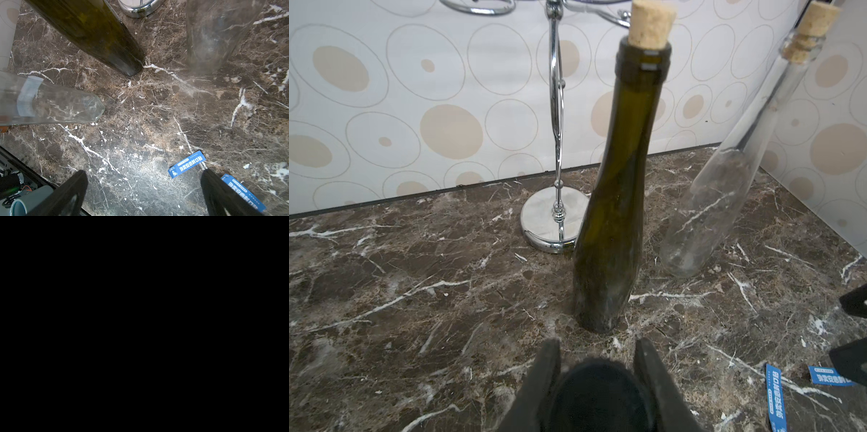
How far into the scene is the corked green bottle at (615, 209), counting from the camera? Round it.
7 inches.
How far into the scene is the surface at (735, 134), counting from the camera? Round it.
10 inches.
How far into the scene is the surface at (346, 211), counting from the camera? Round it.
19 inches.
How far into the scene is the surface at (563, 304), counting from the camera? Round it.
15 inches.
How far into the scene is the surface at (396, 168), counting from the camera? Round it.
20 inches.
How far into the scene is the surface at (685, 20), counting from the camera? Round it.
18 inches.
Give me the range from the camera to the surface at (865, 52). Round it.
17 inches.
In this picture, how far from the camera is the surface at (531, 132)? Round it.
21 inches.
